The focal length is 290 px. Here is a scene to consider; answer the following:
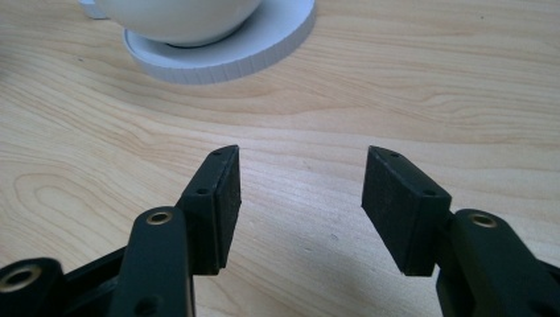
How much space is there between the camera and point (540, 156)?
0.486 feet

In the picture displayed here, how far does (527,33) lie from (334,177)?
0.590 ft

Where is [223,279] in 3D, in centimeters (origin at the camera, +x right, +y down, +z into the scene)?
(-2.6, 5.7, 13.4)

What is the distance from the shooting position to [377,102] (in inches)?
7.16

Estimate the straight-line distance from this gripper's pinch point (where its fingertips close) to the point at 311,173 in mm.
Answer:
48

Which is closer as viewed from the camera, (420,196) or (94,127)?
(420,196)

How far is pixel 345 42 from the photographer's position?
0.219 m

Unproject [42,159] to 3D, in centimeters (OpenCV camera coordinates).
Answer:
(-15.9, 0.1, 19.2)

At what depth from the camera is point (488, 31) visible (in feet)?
0.678

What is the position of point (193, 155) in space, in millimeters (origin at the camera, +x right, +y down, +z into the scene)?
(-53, -2, 177)

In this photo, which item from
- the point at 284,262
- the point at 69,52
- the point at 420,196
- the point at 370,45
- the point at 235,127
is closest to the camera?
the point at 420,196

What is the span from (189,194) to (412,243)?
2.37 inches

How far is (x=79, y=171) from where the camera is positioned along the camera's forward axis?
7.15 inches

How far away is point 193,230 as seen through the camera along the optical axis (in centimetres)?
7.5

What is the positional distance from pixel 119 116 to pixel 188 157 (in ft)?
0.235

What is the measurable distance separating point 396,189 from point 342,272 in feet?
0.210

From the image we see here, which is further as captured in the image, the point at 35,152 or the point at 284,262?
the point at 35,152

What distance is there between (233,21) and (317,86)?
0.238 feet

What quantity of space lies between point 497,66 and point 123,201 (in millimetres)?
248

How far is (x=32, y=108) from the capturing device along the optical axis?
0.223 meters

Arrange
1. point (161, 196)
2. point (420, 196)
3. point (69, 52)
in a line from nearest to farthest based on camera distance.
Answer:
point (420, 196), point (161, 196), point (69, 52)

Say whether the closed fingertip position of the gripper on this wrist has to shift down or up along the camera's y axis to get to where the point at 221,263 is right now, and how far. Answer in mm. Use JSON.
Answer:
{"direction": "down", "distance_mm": 23}

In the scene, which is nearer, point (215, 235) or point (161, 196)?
point (215, 235)

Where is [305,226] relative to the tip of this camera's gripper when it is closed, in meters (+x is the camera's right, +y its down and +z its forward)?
(0.004, 0.027, 0.031)

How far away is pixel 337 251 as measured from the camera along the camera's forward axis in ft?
0.441

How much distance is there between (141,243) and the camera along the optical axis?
6.0 centimetres

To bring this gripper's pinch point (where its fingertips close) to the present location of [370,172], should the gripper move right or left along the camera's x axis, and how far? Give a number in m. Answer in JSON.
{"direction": "right", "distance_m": 0.023}
